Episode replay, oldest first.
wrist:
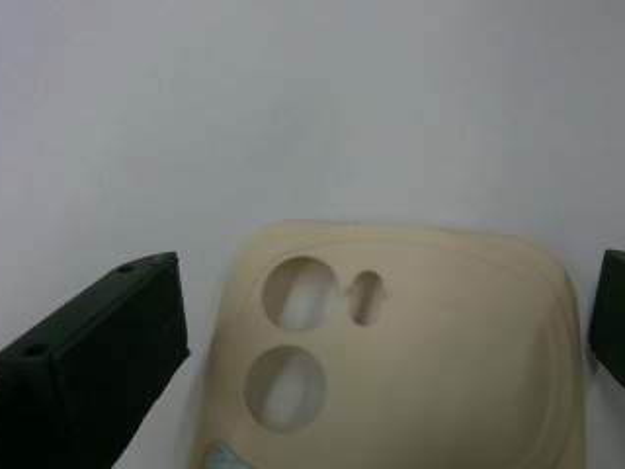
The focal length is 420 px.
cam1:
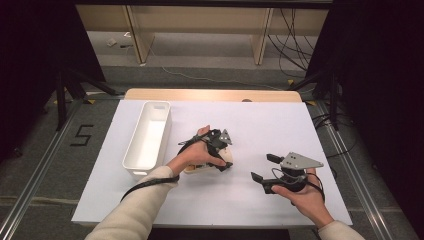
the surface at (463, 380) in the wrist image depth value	8 centimetres
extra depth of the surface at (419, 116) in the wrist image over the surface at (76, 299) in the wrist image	5 centimetres
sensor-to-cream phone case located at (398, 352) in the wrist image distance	8 centimetres
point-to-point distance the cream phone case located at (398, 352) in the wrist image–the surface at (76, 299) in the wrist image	6 centimetres
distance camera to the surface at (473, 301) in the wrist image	8 centimetres
